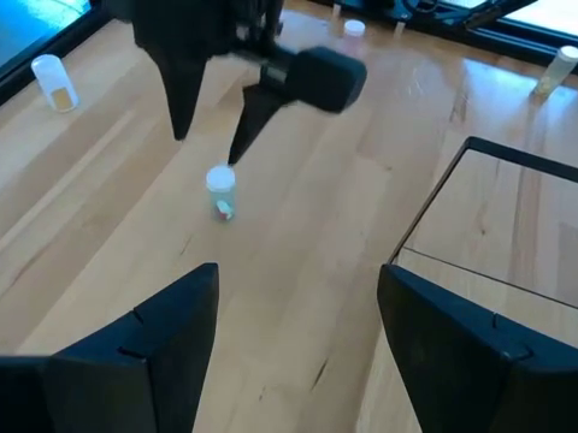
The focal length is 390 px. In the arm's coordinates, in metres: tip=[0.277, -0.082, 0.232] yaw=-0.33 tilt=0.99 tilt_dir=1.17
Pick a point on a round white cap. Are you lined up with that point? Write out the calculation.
Round white cap: pixel (219, 178)
Spot straight below the gripper: (246, 428)
Error right in the picture ≈ -0.033 m
Error up in the picture ≈ 0.198 m
Picture right, in the arm's axes = (cos(yaw), sin(yaw)) = (cos(-0.33), sin(-0.33)) = (0.946, -0.324)
Picture up, in the arm's axes = (-sin(yaw), cos(yaw)) = (0.324, 0.946)
Move = error right × picture right + error up × picture up = -0.033 × (0.946, -0.324) + 0.198 × (0.324, 0.946) = (0.033, 0.198) m
New position = tip + move = (0.277, -0.082) + (0.033, 0.198) = (0.310, 0.116) m
Length of the move = √(0.033² + 0.198²) = 0.201 m
Lined up (within 0.02 m)? 0.201 ≥ 0.02, so no
